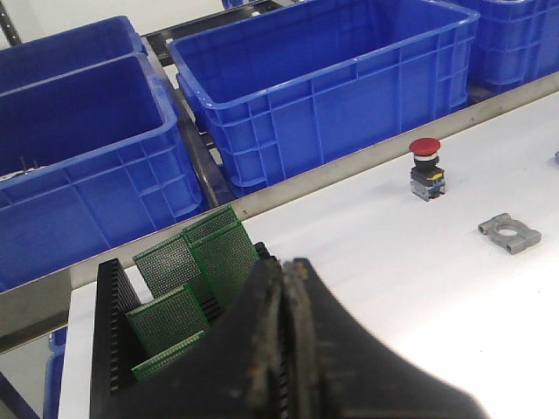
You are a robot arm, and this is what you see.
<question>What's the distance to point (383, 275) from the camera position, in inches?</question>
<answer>I'd estimate 18.8 in.</answer>
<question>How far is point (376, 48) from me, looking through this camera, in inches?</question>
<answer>36.1 in, roughly.</answer>
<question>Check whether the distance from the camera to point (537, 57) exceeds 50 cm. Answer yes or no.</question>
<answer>Yes</answer>
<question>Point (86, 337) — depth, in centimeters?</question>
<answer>50.3 cm.</answer>
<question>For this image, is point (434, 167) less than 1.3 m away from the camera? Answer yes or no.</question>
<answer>Yes</answer>
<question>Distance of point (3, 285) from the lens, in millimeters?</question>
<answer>Estimated at 565 mm.</answer>
